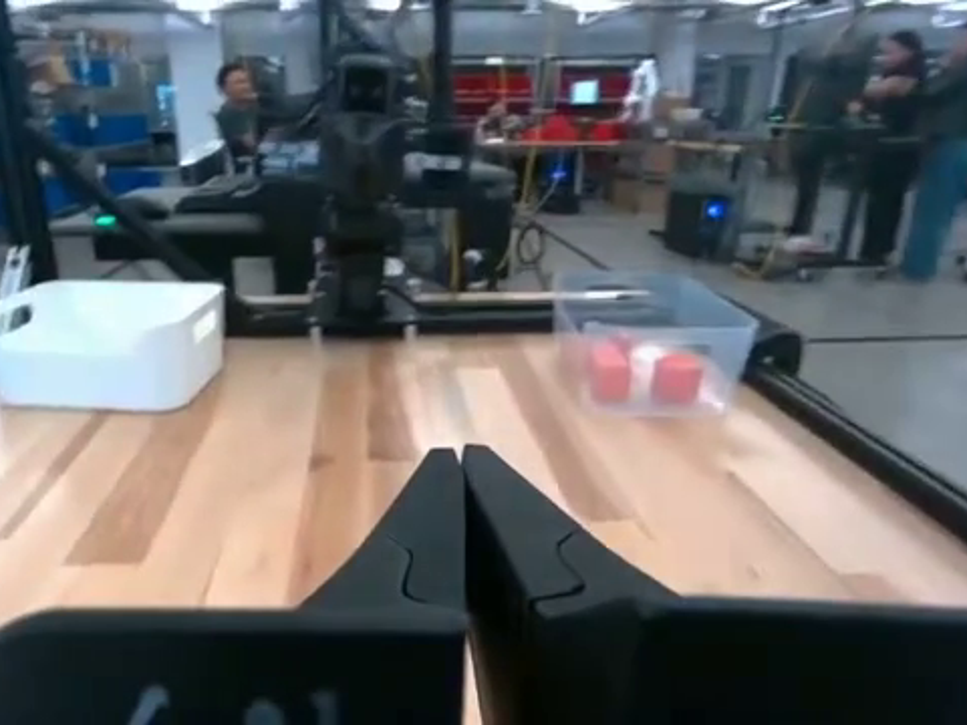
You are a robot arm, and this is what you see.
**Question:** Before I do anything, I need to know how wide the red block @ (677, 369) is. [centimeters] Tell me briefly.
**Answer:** That'd be about 4.1cm.

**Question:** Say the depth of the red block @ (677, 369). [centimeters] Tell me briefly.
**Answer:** Somewhere near 53.7cm.

